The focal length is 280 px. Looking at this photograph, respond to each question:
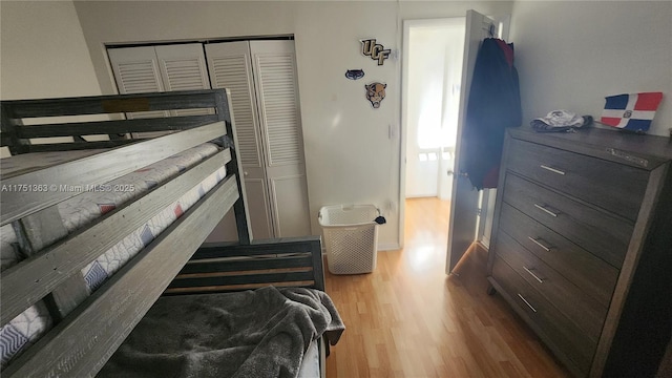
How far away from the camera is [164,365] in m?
1.09

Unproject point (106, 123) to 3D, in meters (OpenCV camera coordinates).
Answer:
(-1.01, -0.29, 1.24)

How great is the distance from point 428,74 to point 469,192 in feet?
6.28

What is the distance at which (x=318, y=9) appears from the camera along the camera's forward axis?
2094 mm

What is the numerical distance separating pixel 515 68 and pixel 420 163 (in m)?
1.90

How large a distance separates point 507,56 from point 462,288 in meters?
1.74

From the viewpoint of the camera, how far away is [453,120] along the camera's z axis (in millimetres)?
3582

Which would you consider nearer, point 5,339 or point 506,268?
point 5,339

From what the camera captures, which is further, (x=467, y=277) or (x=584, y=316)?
(x=467, y=277)

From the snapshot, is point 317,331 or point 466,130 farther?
point 466,130

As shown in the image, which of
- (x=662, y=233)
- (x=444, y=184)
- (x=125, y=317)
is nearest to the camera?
(x=125, y=317)

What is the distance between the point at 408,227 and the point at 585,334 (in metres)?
1.91

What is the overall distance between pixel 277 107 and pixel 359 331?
1797 mm

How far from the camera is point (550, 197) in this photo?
1.43 metres

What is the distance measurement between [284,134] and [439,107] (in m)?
2.23

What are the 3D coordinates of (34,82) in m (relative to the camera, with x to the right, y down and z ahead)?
(-1.88, -0.66, 1.75)

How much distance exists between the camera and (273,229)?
2.63 metres

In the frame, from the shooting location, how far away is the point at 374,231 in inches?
89.4

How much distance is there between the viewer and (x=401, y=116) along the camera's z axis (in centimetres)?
234

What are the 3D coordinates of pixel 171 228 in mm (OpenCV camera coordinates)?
(-508, 122, 867)

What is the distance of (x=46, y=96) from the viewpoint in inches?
71.2

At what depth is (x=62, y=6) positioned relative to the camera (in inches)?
76.6

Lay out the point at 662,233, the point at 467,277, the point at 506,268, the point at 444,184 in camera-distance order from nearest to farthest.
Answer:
the point at 662,233 < the point at 506,268 < the point at 467,277 < the point at 444,184
